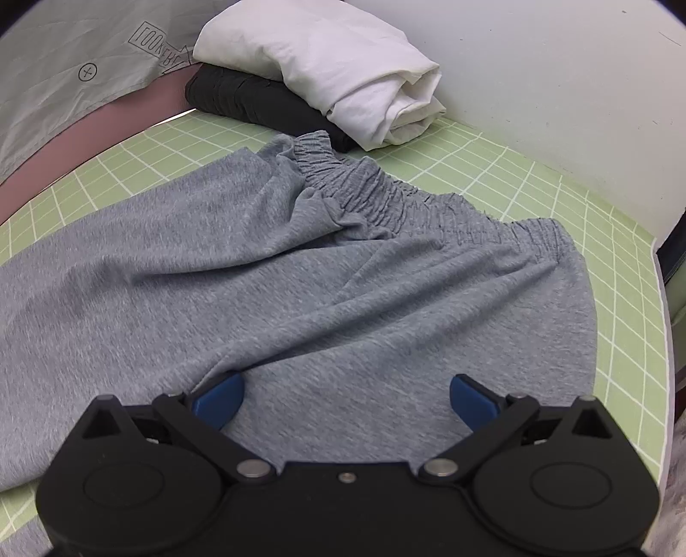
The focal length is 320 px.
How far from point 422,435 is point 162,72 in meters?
0.543

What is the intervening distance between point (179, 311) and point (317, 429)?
4.04 inches

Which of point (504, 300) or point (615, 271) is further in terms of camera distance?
point (615, 271)

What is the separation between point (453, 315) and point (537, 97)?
39.3 centimetres

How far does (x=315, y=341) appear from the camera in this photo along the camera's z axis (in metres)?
0.154

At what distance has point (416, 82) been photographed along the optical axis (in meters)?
0.303

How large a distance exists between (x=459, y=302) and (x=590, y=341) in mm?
106

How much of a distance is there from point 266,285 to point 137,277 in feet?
0.279

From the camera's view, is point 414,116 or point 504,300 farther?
point 414,116

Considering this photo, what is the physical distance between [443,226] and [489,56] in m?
0.340

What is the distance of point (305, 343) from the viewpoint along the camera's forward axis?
0.499 feet

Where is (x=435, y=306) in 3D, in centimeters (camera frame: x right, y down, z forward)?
(4.8, 0.5, 17.6)

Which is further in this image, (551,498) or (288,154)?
(288,154)

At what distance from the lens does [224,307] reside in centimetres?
16.9

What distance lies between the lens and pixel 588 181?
0.351m

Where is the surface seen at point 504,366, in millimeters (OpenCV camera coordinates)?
(91, 41, 169)

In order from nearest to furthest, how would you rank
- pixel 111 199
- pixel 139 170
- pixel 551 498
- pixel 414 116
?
pixel 551 498, pixel 111 199, pixel 139 170, pixel 414 116

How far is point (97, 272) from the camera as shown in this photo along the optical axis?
0.521 feet

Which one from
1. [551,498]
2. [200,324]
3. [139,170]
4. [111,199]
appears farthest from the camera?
[139,170]

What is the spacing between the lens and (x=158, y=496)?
4.2 cm

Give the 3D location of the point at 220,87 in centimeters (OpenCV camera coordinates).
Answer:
(-17.0, -27.5, 32.6)

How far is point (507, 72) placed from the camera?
1.086 feet

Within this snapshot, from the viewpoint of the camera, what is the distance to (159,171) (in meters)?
0.276
